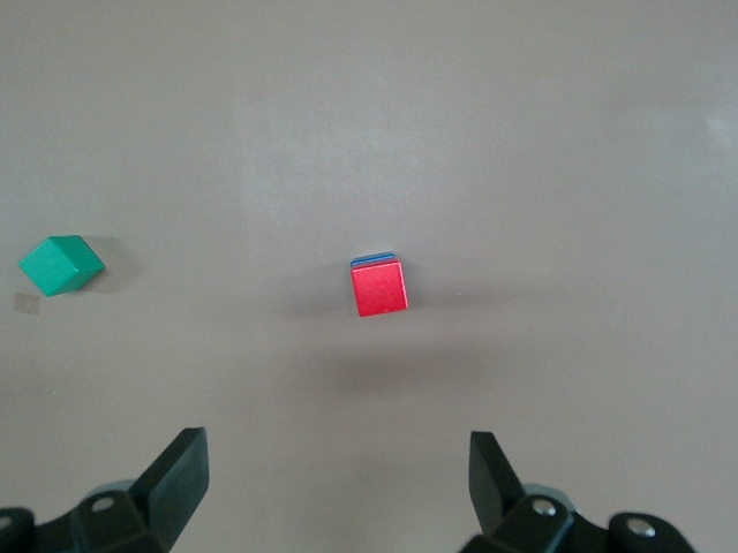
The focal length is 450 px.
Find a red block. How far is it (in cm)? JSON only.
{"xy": [381, 293], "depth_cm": 44.5}
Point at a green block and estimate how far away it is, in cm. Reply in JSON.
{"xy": [62, 264], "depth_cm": 48.9}
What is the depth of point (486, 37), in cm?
50.2
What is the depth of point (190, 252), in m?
0.533
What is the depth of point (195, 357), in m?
0.549
